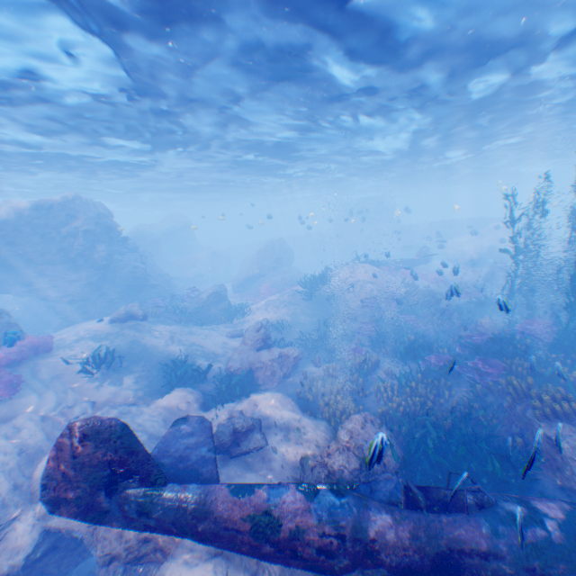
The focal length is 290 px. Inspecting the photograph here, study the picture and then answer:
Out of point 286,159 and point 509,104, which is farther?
point 286,159

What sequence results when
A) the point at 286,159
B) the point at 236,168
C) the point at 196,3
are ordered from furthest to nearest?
the point at 236,168
the point at 286,159
the point at 196,3

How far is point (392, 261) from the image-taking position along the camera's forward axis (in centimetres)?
2631

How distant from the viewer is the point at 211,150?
2108cm

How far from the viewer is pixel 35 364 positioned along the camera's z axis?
37.8 feet

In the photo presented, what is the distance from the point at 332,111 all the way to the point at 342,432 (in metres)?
15.6

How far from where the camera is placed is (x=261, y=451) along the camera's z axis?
26.0 ft

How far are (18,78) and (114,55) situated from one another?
4.24 meters

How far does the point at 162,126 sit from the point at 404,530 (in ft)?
63.5

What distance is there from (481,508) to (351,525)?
2.31 m

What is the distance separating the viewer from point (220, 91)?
1262 cm

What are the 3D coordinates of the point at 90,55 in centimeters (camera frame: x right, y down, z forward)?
(-662, -779, 965)

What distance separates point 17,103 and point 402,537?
19.7 metres

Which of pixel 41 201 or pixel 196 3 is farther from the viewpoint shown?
pixel 41 201

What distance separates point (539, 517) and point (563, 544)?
15.3 inches

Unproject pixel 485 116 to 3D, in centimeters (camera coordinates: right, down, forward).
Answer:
(1236, -1072, 1802)

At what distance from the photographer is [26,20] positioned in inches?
315

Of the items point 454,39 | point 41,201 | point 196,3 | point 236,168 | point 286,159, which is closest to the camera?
point 196,3

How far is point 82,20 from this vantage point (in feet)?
26.7

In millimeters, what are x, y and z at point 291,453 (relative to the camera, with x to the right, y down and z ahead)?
(85, 4449, 7758)

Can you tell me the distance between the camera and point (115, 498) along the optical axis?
194 inches

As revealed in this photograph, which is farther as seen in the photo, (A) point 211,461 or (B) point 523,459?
(B) point 523,459

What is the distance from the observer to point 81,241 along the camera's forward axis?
19.5 m
